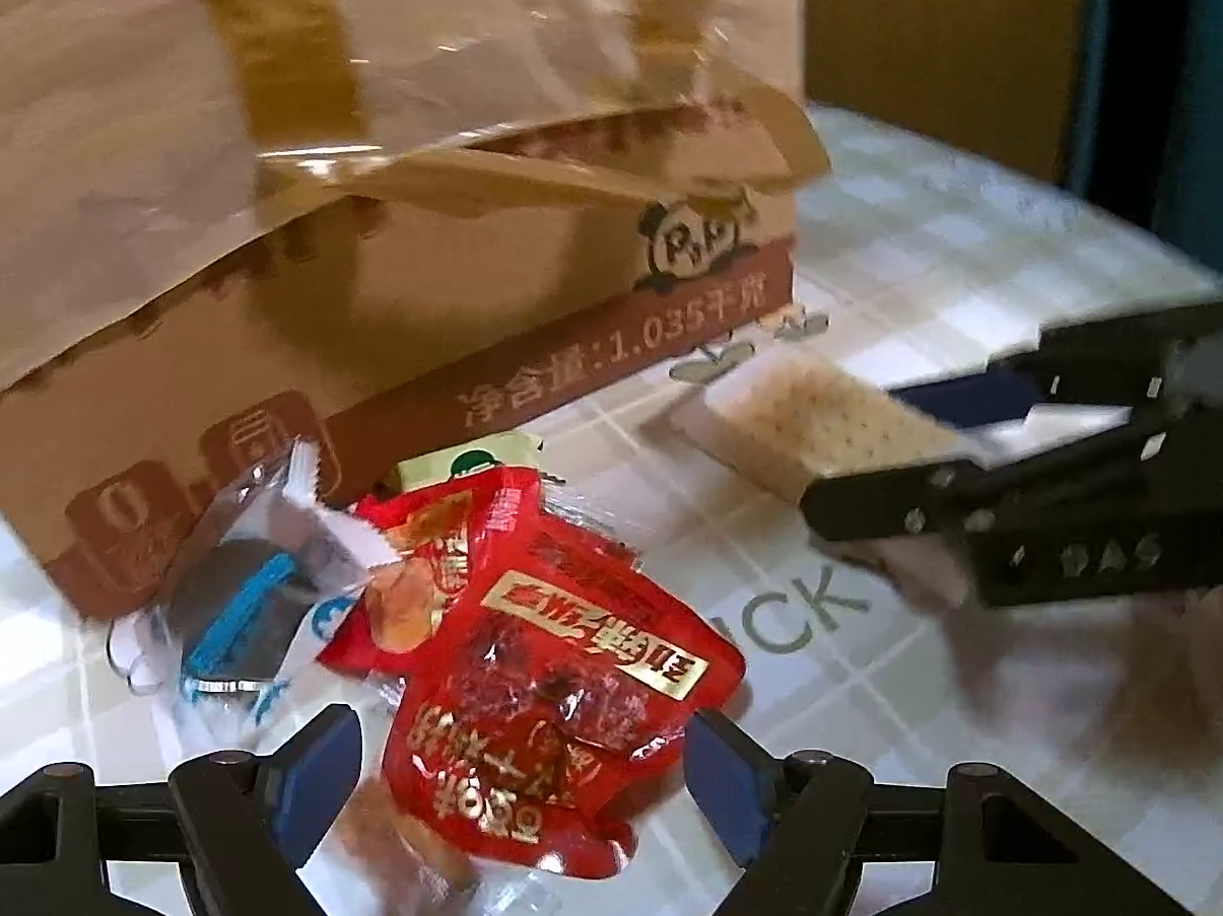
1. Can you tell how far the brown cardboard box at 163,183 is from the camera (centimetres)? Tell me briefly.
The brown cardboard box at 163,183 appears at a camera distance of 14.4 centimetres.
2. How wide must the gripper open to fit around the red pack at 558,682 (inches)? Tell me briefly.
To fit around the red pack at 558,682, the fingers should spread 2.3 inches.
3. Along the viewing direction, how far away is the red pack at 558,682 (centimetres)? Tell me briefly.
The red pack at 558,682 appears at a camera distance of 16.6 centimetres.
